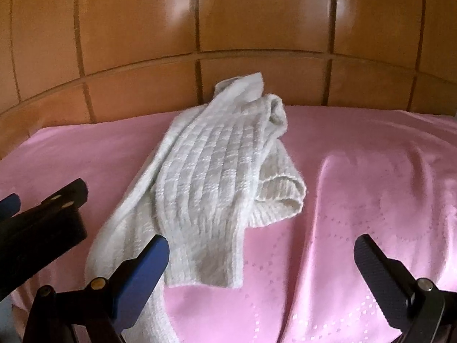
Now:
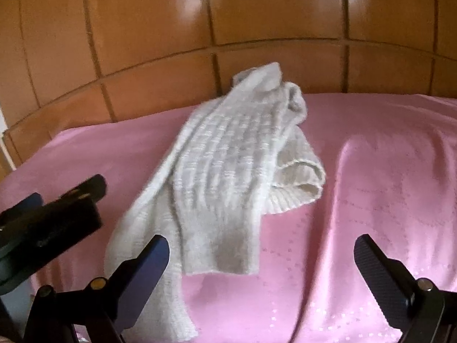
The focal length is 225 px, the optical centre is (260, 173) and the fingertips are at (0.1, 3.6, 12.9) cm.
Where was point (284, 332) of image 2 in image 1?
[268, 342]
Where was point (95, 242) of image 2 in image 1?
[74, 252]
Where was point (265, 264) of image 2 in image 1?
[247, 276]
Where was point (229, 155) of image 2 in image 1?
[212, 167]
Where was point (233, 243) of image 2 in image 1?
[217, 256]
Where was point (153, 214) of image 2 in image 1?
[133, 224]
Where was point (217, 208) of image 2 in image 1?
[200, 221]
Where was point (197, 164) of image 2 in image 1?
[180, 175]
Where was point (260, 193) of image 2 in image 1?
[244, 207]
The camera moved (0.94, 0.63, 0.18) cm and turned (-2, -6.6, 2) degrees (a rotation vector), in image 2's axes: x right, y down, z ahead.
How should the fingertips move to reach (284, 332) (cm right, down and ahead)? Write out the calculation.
In image 1: (268, 342)
Lens distortion: too large to triangulate
Estimated depth ≈ 16.1 cm
Right of the camera ≈ 2.2 cm
Down from the camera ≈ 14.0 cm
From the fingertips = (right, down, depth) − fingertips = (2.2, 14.0, 16.1) − (0.1, 3.6, 12.9) = (2.1, 10.4, 3.2) cm
Between the fingers? no
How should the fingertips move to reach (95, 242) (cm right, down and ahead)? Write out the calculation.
In image 1: (74, 252)
Lens distortion: too large to triangulate
Estimated depth ≈ 22.2 cm
Right of the camera ≈ -21.3 cm
Down from the camera ≈ 9.0 cm
From the fingertips = (right, down, depth) − fingertips = (-21.3, 9.0, 22.2) − (0.1, 3.6, 12.9) = (-21.4, 5.4, 9.3) cm
Between the fingers? no
